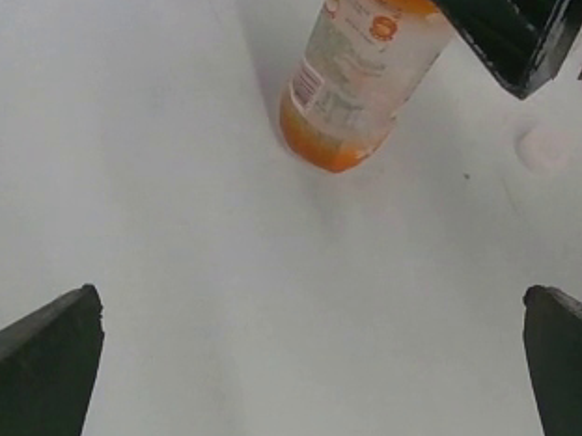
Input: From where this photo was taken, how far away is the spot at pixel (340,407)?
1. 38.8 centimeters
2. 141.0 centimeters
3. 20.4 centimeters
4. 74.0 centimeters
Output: 1
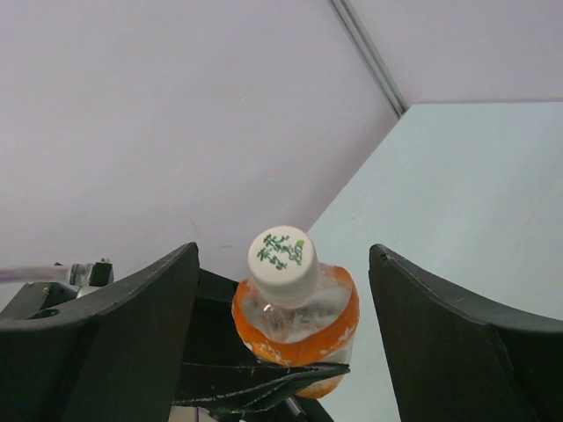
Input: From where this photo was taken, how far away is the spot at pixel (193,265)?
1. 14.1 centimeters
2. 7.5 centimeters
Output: 1
